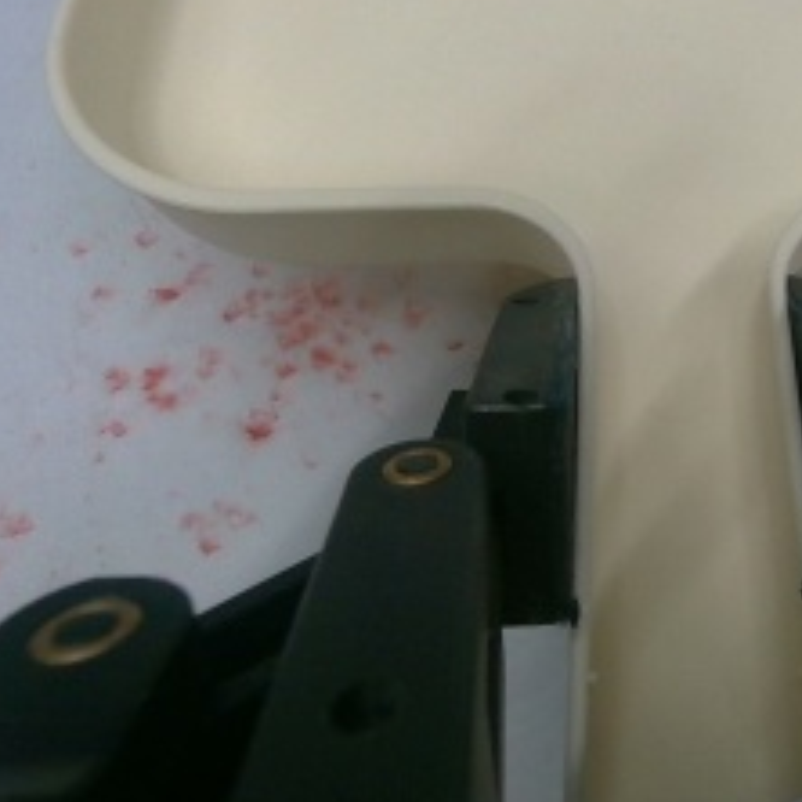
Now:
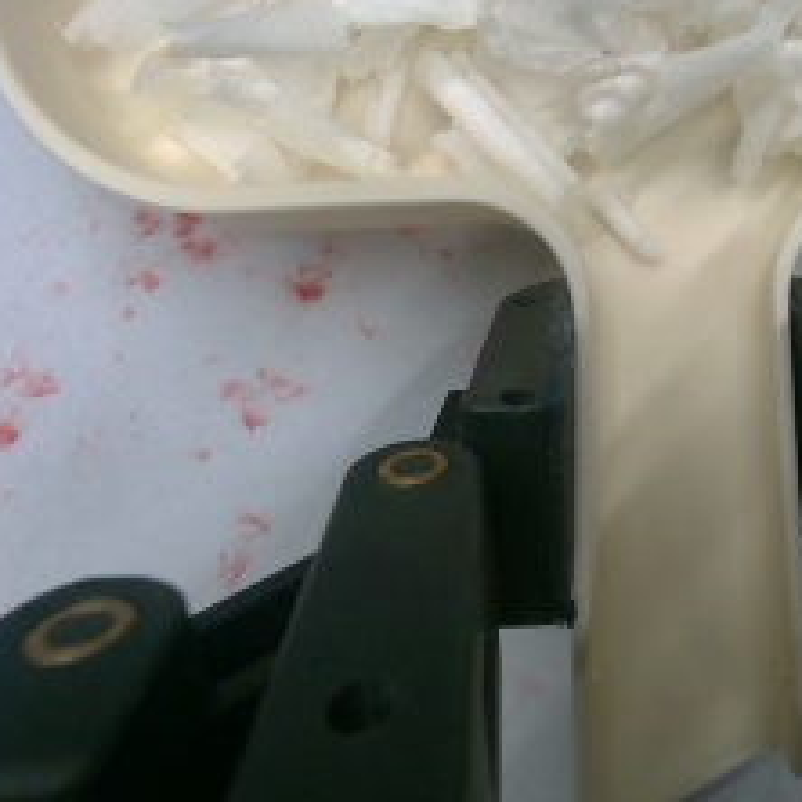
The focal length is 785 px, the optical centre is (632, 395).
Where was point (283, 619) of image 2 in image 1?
on the gripper
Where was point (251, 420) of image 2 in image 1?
[206, 547]
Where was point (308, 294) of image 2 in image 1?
[258, 434]
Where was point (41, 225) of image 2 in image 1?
[22, 385]
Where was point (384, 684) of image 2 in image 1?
on the gripper
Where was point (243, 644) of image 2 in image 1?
on the gripper
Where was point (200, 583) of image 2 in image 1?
hidden
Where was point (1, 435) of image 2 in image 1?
out of view
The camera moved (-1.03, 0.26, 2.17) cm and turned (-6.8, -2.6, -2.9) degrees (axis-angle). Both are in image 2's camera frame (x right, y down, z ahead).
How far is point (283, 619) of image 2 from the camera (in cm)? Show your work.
Same point in image 1: it moves with the camera, so can't triangulate
Depth by eye ~ 6.5 cm
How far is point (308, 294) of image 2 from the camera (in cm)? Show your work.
Same point in image 1: (258, 434)
Lens distortion: small
Without the rotation = (258, 434) rotated by (6.8, 2.6, 2.9) degrees = (301, 323)
Parallax in y = 323 - 294 = 29 px
Pixels from centre = 323 - 395 = -72 px
Depth = (focal length * move down - pixels from centre * move ahead) / parallax = (785 * 0.26 - (-72) * 2.17) / 29 = (204.1 - (-156.24)) / 29 = 360.34 / 29 = 12.4 cm
